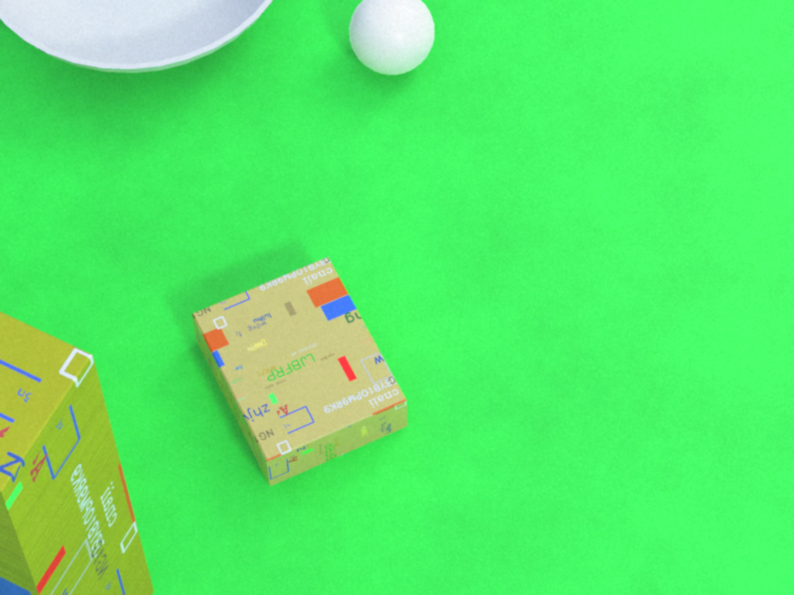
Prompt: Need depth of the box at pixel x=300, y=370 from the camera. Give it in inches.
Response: 43.8

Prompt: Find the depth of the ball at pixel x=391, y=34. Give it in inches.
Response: 46.9

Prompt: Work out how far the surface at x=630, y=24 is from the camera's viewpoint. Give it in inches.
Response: 48.8

